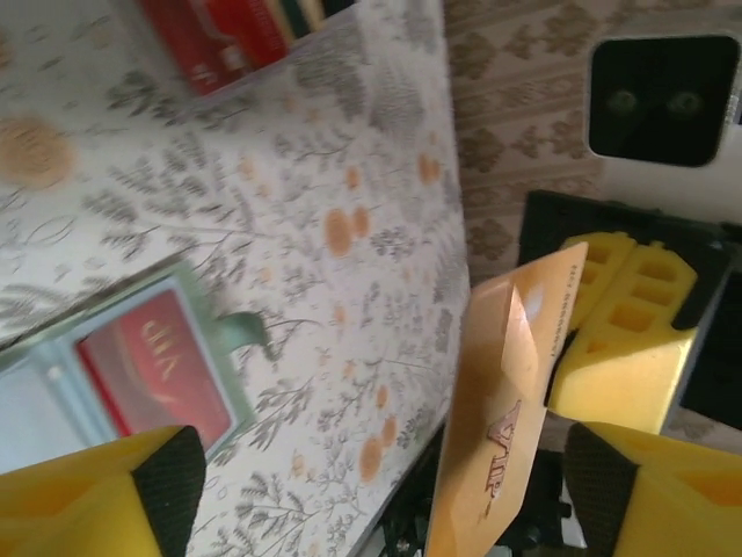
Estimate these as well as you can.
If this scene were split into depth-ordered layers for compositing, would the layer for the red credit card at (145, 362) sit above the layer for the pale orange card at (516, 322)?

no

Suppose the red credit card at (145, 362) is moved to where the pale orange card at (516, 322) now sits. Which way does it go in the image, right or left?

right

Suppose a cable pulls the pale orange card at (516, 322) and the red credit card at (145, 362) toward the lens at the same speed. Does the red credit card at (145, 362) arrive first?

no

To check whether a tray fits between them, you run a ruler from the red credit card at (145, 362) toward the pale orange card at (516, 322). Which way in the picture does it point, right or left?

right

